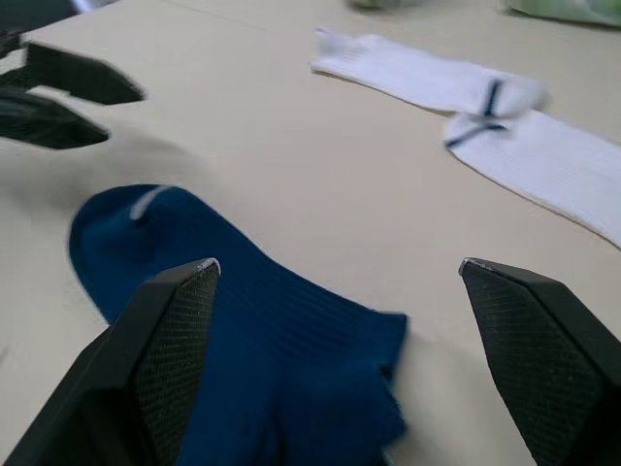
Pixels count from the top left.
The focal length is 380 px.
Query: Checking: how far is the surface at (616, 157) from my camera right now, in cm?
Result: 22.5 centimetres
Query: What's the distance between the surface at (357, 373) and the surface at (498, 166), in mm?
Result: 165 millimetres
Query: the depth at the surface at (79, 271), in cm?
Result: 20.3 centimetres
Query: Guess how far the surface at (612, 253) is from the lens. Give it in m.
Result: 0.186 metres
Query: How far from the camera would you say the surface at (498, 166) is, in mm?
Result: 234 millimetres
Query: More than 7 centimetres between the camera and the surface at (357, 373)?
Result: Yes
